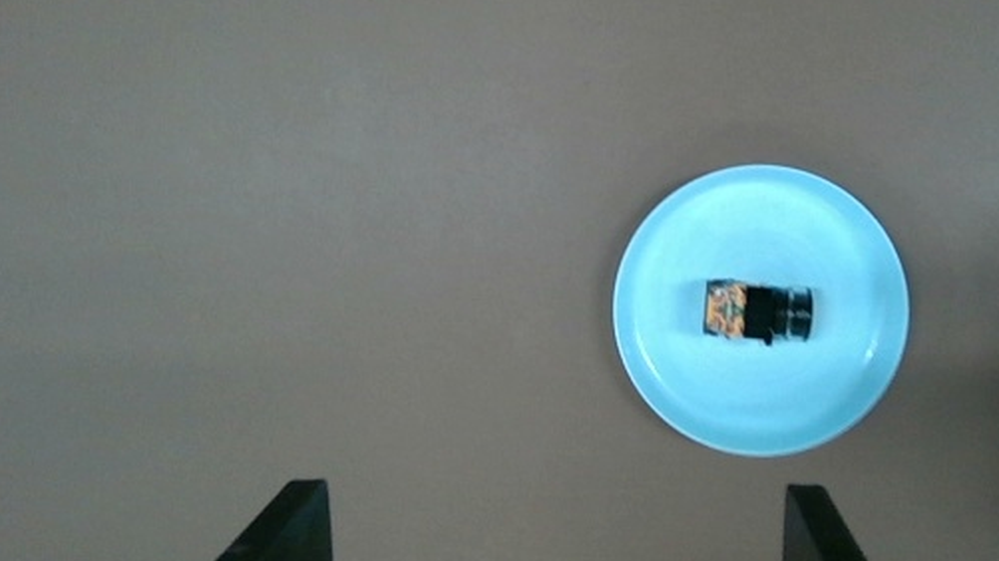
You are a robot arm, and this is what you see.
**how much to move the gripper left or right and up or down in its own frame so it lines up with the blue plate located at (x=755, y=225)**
Right by 10.7 cm / up by 3.8 cm

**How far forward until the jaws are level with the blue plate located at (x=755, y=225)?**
Approx. 34.3 cm

